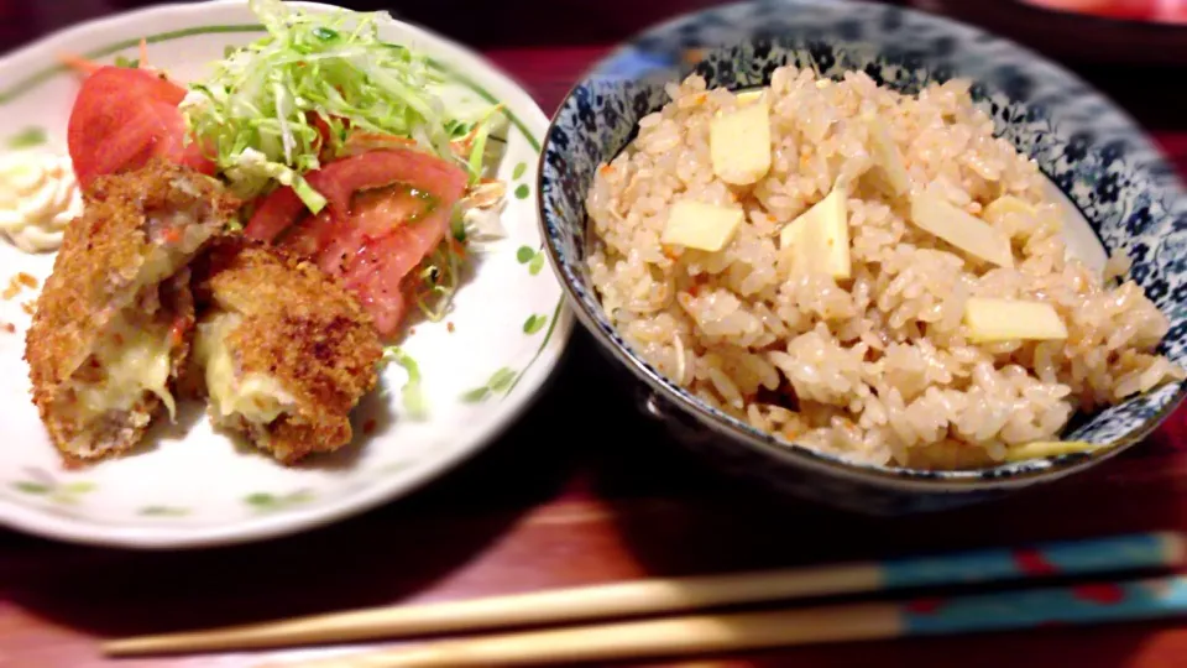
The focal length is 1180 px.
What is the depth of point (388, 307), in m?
0.289
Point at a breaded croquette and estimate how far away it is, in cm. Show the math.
Pixel: (121, 307)
Edges: (67, 458), (171, 166)
Span in pixels = √((171 − 67)² + (458 − 166)²) = 310 px
Real span ≈ 6.8 cm
Distance from the camera = focal length × real span / span in pixels = 1180 × 6.8 / 310 = 25.9 cm
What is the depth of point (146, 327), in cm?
26.5
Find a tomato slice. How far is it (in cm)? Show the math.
Pixel: (370, 223)
Edges: (249, 235), (464, 191)
Span in pixels = √((464 − 249)² + (235 − 191)²) = 219 px
Real span ≈ 5.6 cm
Distance from the camera = focal length × real span / span in pixels = 1180 × 5.6 / 219 = 30.2 cm
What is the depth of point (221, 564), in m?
0.244
